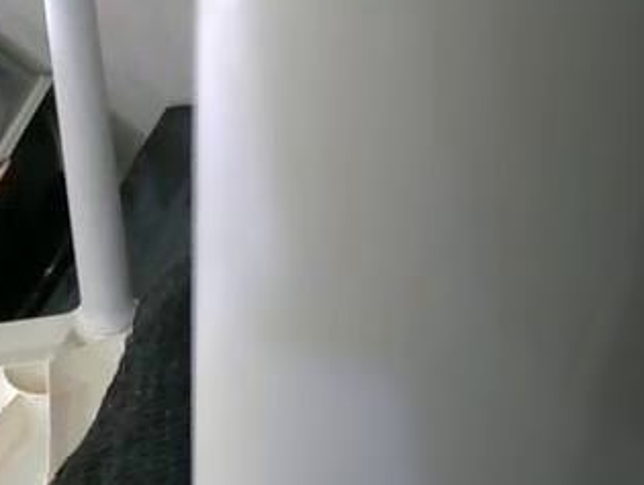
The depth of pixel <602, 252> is 2.5 inches.
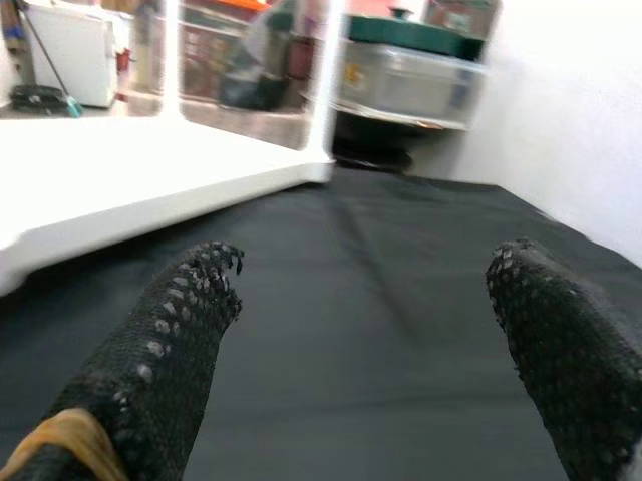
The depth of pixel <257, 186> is 21.6 inches.
